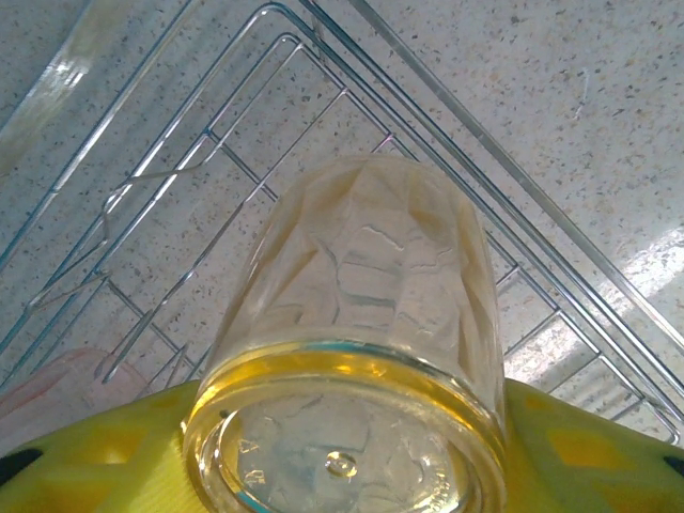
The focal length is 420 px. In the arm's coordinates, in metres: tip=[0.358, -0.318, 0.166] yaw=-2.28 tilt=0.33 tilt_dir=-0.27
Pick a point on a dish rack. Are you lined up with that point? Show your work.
Dish rack: pixel (297, 90)
Where the gripper would land: (347, 408)
Gap right in the picture ≈ -0.050 m
Gap up in the picture ≈ 0.100 m
Picture right, in the arm's axes = (cos(yaw), sin(yaw)) = (cos(-2.28), sin(-2.28)) = (-0.651, -0.759)
Picture up, in the arm's axes = (-sin(yaw), cos(yaw)) = (0.759, -0.651)
Move = gap right · picture right + gap up · picture up = -0.050 · (-0.651, -0.759) + 0.100 · (0.759, -0.651) = (0.108, -0.027) m
Target = tip + move = (0.358, -0.318) + (0.108, -0.027) = (0.466, -0.345) m
Distance to move = √(0.108² + (-0.027)²) = 0.111 m
Lined up (within 0.02 m)? 0.111 ≥ 0.02, so no
